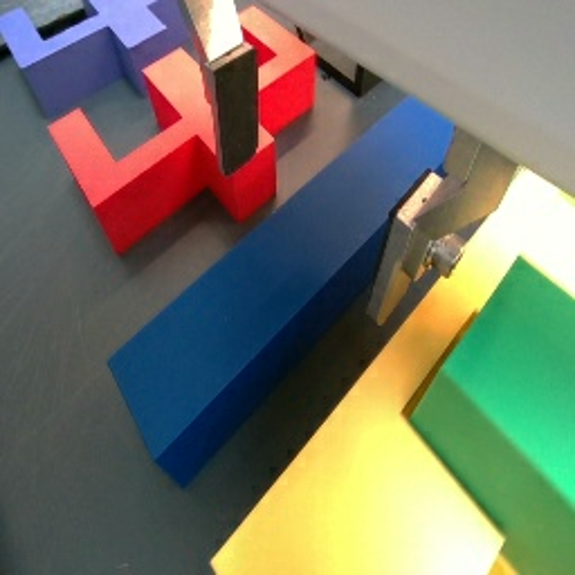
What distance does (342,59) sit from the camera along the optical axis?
0.265m

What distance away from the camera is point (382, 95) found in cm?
25.5

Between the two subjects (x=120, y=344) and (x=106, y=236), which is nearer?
(x=120, y=344)

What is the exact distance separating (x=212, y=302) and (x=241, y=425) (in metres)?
0.045

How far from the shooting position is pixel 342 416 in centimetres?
10.2

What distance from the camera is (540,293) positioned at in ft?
0.284

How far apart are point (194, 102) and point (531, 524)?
0.209 m

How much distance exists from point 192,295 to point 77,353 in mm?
76

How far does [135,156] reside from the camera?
19.0 centimetres

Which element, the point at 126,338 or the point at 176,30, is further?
the point at 176,30

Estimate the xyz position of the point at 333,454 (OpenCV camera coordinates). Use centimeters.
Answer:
(1.5, 3.4, 9.8)

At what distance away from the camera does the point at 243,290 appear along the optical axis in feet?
0.467

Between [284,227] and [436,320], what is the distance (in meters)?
0.070

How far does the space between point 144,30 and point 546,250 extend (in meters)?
0.261

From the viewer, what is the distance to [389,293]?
11.8cm

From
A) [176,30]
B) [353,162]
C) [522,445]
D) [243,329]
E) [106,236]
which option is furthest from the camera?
[176,30]

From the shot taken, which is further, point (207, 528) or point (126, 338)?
point (126, 338)

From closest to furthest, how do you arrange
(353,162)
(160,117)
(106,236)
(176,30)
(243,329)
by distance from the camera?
1. (243,329)
2. (353,162)
3. (106,236)
4. (160,117)
5. (176,30)

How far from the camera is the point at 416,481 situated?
0.094 metres

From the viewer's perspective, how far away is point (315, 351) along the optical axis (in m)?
0.170

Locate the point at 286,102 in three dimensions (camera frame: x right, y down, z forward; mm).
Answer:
(4, -93, 233)

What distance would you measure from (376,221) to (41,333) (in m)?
0.172

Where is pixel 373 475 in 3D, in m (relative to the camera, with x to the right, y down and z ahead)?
(0.025, 0.038, 0.095)
